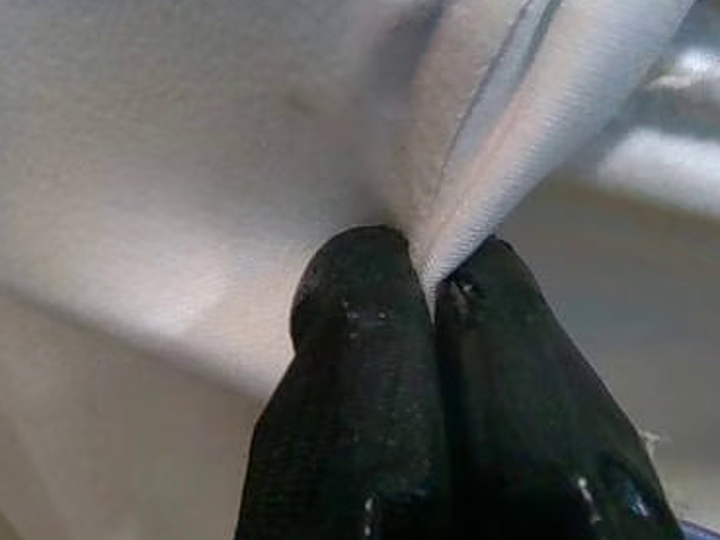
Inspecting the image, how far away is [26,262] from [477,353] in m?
0.071

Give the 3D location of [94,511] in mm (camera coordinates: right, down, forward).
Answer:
(-56, 51, 173)

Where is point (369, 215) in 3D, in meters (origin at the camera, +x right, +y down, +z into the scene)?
(0.001, -0.006, 0.093)

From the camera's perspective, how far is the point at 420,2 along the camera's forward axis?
0.081 m

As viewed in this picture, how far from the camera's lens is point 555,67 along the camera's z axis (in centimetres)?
7.7

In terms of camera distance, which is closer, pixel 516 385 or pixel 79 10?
pixel 516 385

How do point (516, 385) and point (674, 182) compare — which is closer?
point (516, 385)

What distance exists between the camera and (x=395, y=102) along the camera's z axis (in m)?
0.087

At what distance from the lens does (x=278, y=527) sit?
61mm

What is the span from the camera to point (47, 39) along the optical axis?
0.094 metres

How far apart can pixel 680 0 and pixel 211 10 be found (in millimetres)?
50

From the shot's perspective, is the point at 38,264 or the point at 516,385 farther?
the point at 38,264

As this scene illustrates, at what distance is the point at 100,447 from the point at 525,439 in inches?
4.09

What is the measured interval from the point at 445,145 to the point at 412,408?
0.031 meters

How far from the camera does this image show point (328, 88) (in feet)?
0.295

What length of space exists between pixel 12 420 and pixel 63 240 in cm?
5.4

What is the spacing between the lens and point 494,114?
3.15 inches

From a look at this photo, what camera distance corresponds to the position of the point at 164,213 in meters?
0.105

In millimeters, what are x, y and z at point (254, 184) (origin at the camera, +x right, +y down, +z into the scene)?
(-13, -11, 100)

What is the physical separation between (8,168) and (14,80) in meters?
0.013

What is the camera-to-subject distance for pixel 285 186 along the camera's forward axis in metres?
0.099
